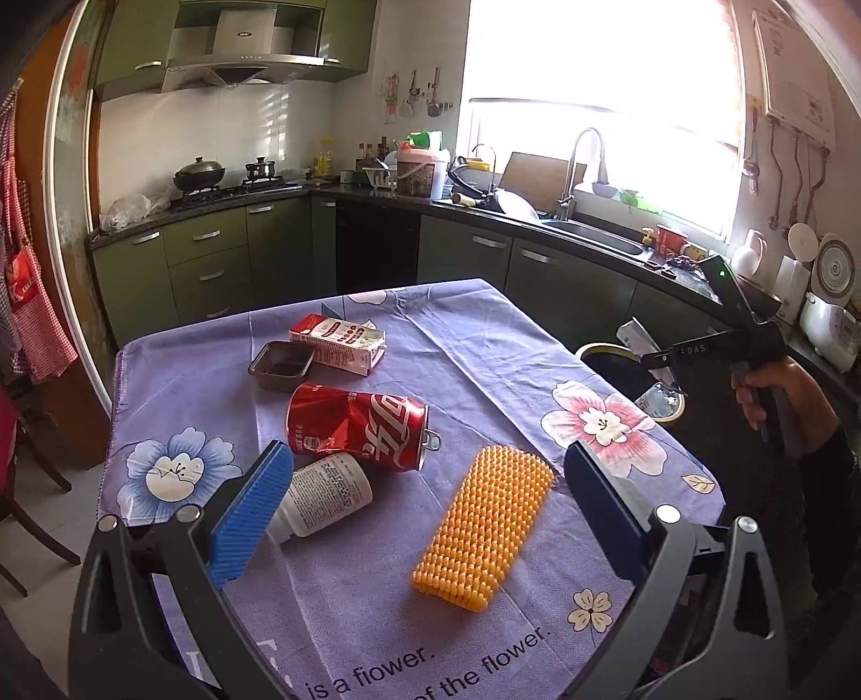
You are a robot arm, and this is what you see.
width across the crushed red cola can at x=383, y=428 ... 0.049 metres
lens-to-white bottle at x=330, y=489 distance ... 0.206 metres
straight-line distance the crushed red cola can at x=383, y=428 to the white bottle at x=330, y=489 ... 0.059 metres
